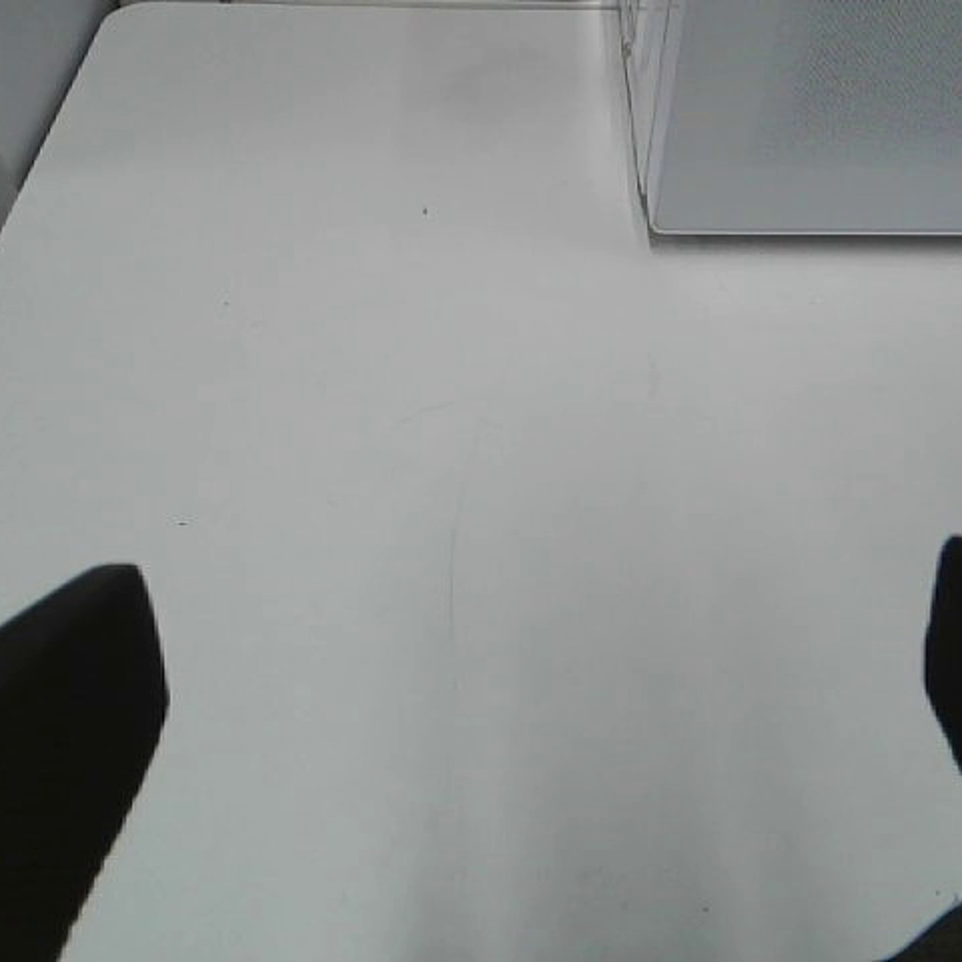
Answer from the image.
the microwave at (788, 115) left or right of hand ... right
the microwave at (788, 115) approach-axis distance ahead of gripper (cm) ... 39
